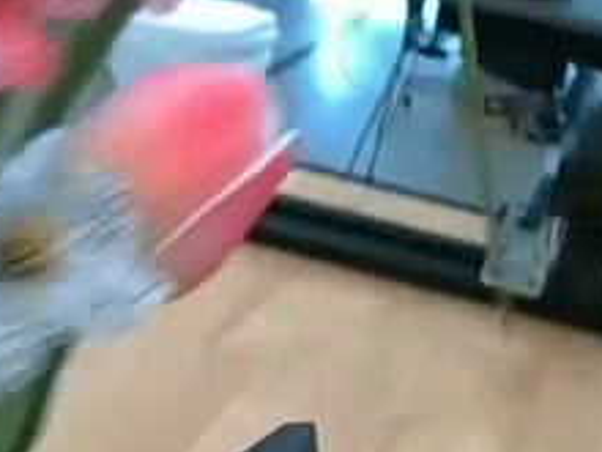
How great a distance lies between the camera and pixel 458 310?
0.723m

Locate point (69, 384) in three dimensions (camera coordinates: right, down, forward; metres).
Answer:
(-0.148, 0.104, 0.586)

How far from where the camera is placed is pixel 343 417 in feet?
1.899

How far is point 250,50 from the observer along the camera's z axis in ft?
9.207

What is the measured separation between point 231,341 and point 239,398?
0.071m

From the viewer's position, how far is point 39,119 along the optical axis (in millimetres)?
144

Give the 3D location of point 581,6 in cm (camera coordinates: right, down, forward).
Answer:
(38.8, -30.0, 121.8)

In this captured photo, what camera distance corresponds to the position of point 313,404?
0.589 meters

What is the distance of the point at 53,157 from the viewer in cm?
14.1

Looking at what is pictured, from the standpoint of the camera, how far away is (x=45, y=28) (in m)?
0.140

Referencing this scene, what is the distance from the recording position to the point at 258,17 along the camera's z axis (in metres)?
2.861

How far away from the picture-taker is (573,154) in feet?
2.169

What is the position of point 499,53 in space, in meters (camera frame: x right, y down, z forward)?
(0.282, -0.241, 1.256)

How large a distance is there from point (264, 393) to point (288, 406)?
0.021 meters
